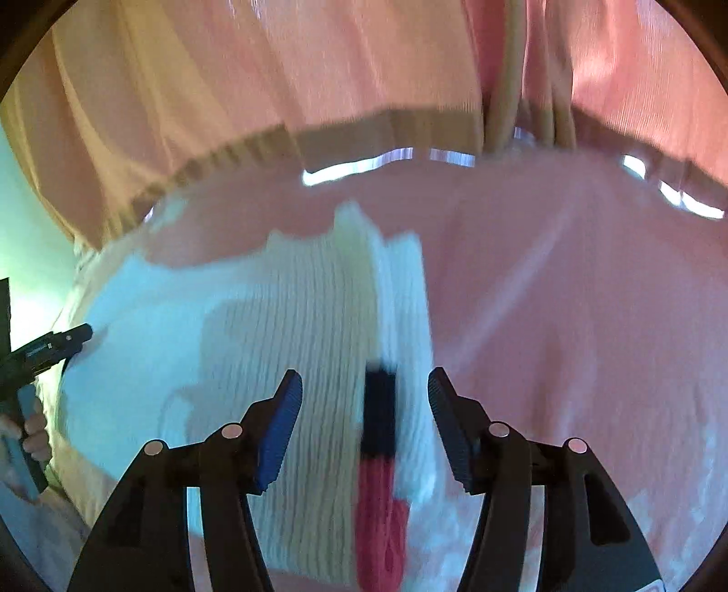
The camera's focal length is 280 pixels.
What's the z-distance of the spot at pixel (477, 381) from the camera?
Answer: 16.5 centimetres.
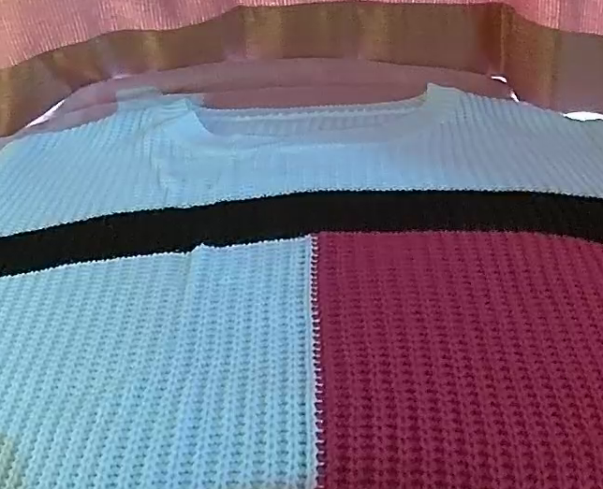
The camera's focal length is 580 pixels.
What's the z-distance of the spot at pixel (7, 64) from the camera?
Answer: 42.7 centimetres.
